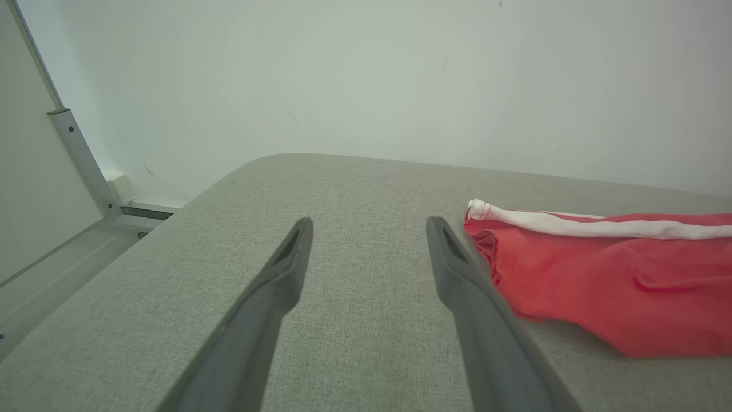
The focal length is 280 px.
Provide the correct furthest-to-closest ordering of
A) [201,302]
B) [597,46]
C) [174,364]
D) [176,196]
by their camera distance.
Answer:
1. [176,196]
2. [597,46]
3. [201,302]
4. [174,364]

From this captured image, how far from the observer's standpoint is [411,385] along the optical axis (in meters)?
0.178

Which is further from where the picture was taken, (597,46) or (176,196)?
(176,196)

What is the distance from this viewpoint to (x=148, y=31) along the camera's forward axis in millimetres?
586

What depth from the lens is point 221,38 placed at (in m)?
0.575

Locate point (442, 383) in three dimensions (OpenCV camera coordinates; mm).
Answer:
(49, 108, 178)

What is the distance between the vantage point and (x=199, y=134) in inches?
27.43

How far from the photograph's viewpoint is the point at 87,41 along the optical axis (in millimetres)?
613

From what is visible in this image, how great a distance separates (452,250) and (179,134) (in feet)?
2.720

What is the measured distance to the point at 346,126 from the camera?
63.6cm

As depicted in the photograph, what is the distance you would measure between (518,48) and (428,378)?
1.957 feet

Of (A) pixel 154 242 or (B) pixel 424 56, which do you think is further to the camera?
(B) pixel 424 56

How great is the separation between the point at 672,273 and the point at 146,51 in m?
0.960

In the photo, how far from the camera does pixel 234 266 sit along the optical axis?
0.843 feet

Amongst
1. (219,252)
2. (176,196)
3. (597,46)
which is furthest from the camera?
(176,196)

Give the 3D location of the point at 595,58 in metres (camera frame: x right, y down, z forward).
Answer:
(0.428, -0.301, 0.498)

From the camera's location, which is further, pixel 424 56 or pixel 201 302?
pixel 424 56

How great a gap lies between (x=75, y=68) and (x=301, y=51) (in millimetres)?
609

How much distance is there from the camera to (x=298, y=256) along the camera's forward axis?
0.092m

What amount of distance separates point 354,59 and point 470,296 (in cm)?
60.3

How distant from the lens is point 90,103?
69.9 centimetres

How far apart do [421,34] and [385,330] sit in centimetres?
55.3

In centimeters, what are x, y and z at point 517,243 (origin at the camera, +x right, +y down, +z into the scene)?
(13.8, 2.3, 25.1)
